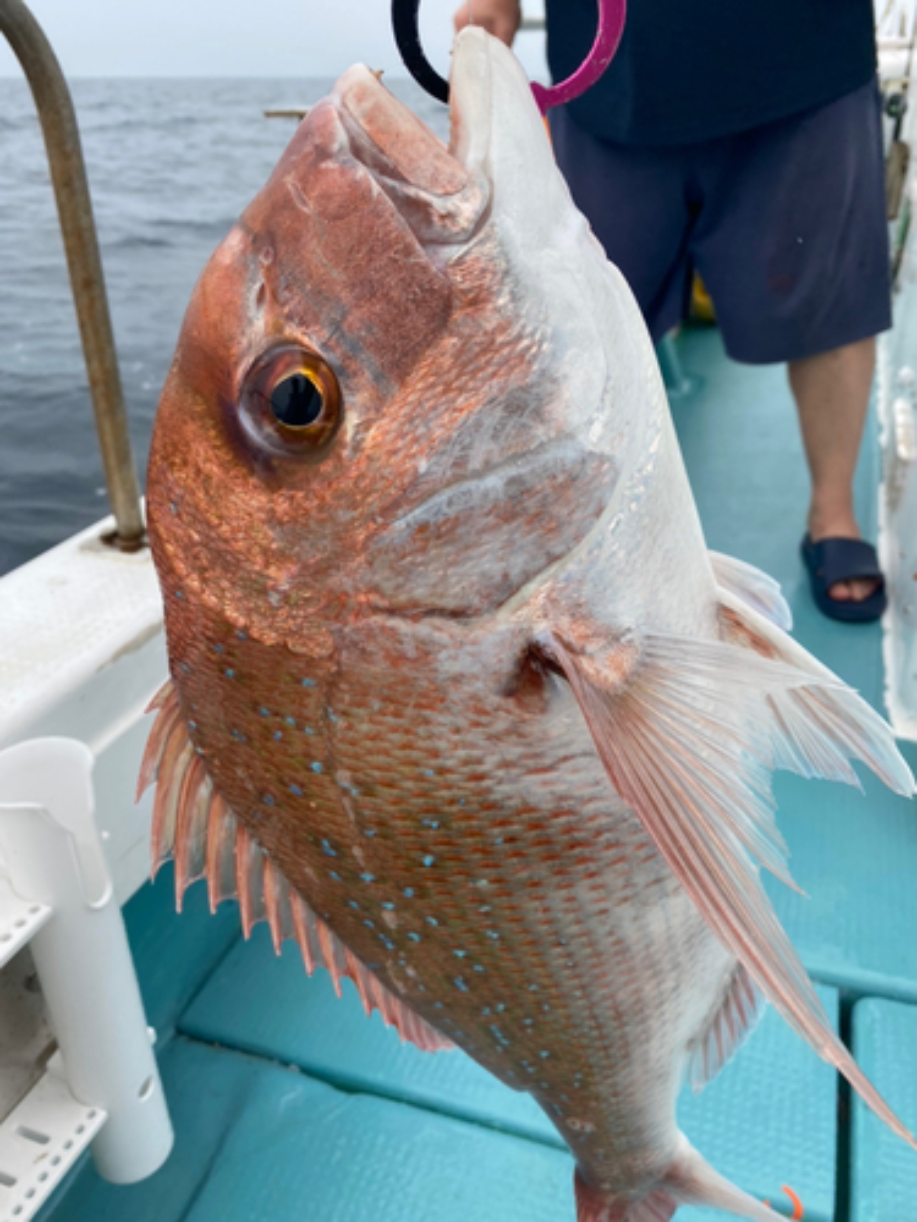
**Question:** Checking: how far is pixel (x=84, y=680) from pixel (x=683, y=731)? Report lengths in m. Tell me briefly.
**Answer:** Around 0.81m.

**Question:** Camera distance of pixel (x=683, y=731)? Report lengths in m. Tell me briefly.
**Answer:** 0.91m.

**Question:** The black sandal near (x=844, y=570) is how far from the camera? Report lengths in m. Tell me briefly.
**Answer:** Roughly 2.21m from the viewpoint.

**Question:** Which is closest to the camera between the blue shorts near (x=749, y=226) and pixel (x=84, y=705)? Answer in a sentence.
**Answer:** Pixel (x=84, y=705) is nearer.

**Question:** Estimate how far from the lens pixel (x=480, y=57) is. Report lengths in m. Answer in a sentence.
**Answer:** Pixel (x=480, y=57) sits about 0.88m away.

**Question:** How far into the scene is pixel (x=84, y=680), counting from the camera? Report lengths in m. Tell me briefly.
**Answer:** Approximately 1.49m.

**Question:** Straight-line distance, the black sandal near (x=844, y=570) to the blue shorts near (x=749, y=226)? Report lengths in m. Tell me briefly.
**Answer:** Best guess: 0.59m.

